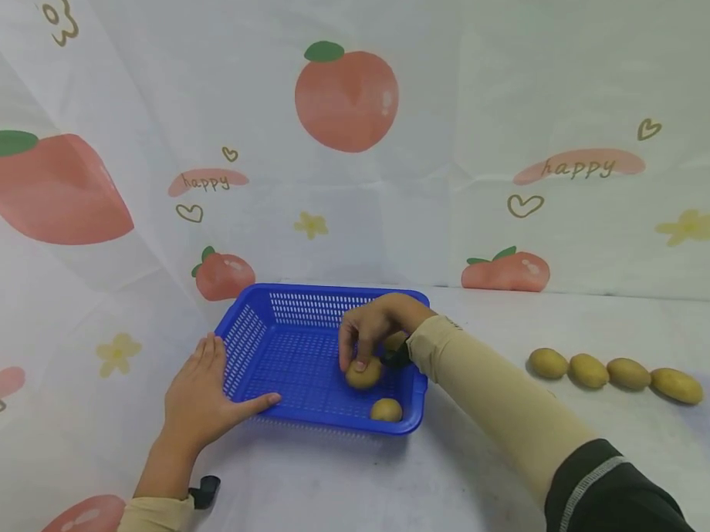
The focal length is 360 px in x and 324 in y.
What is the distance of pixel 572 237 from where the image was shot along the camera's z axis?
2.027 ft

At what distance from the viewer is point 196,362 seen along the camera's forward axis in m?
0.53

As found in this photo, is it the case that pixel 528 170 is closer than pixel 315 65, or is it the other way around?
pixel 315 65

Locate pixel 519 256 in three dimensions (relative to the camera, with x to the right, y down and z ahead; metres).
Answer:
(0.297, -0.019, 0.669)

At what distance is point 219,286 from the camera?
2.673 feet

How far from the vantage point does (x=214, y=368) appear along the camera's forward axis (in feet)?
1.68

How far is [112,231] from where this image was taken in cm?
46.6

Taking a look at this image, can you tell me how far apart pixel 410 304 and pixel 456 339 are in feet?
0.32

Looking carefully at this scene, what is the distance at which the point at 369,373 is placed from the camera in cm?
54.5

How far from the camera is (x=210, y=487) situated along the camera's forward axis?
469 millimetres

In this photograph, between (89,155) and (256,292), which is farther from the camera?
(256,292)

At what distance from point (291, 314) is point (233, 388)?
0.18 m

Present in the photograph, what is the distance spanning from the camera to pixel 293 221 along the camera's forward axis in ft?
2.32

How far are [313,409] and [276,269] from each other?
1.207 ft

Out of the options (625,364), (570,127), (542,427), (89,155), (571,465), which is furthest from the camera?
(625,364)

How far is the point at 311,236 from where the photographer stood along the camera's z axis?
0.73m

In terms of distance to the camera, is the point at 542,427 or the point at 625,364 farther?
the point at 625,364

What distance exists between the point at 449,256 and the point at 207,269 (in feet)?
1.67

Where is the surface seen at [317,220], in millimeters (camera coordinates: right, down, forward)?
(-73, -98, 693)

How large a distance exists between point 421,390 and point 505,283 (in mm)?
352

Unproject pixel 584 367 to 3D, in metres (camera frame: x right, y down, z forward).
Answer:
(0.339, 0.166, 0.551)

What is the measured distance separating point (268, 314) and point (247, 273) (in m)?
0.16

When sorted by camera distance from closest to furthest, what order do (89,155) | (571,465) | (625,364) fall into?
1. (571,465)
2. (89,155)
3. (625,364)
